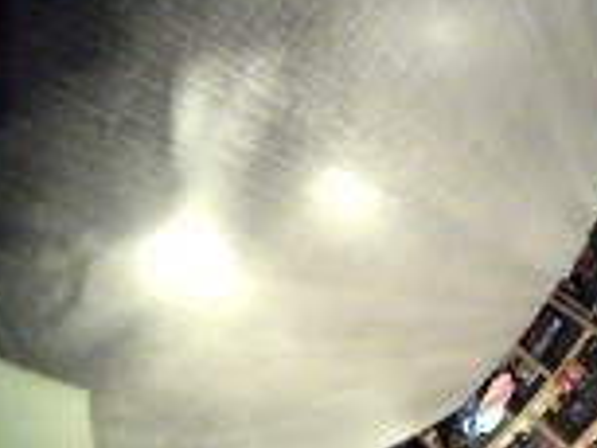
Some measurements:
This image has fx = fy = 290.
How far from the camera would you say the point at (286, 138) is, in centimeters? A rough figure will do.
Around 10 centimeters.
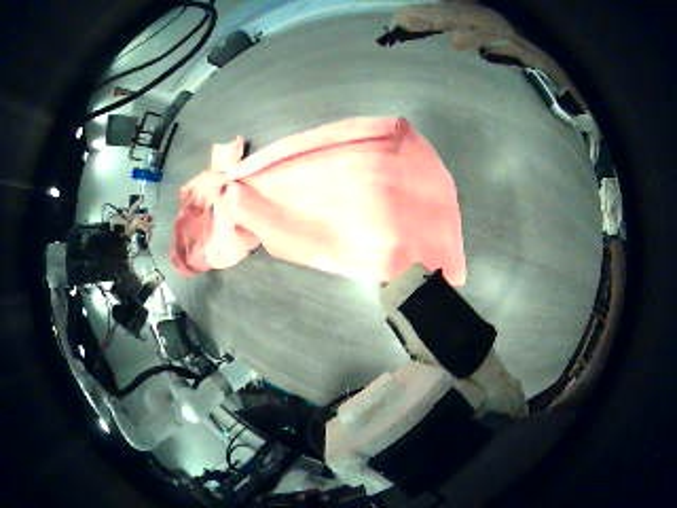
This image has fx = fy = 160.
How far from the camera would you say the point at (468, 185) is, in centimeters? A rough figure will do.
Around 16 centimeters.
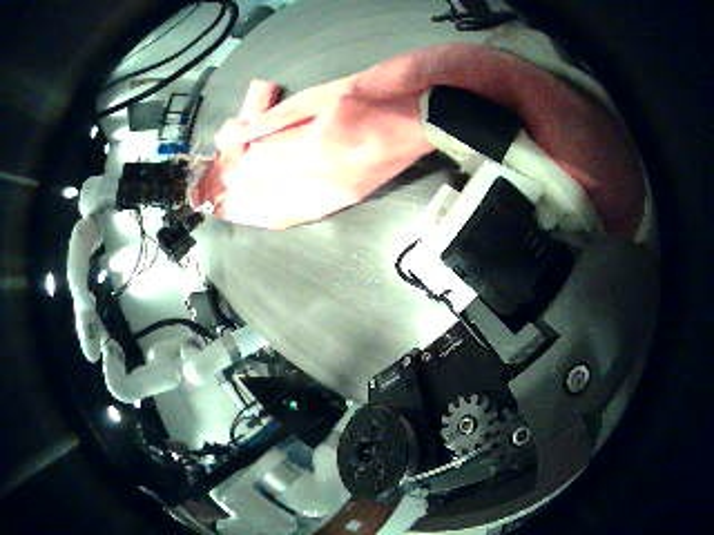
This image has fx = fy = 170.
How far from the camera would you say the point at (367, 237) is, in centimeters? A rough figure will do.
Around 17 centimeters.
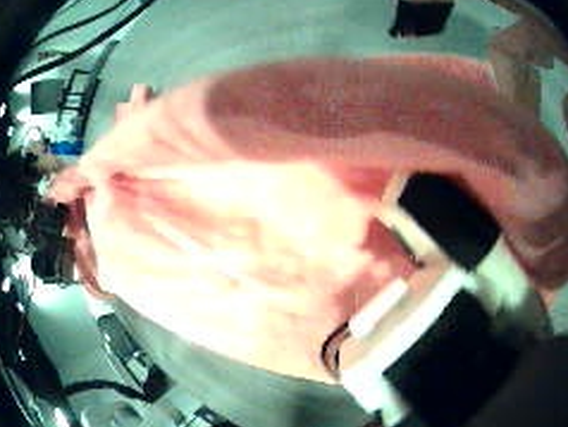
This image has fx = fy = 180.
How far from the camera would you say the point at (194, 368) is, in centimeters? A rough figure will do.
Around 21 centimeters.
